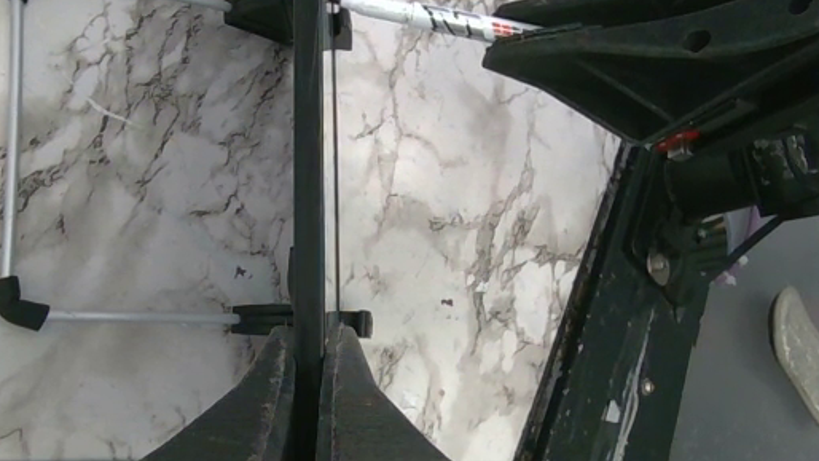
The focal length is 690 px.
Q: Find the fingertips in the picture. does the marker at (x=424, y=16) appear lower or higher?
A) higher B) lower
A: A
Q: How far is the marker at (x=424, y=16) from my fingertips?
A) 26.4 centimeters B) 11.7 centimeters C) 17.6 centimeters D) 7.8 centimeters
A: C
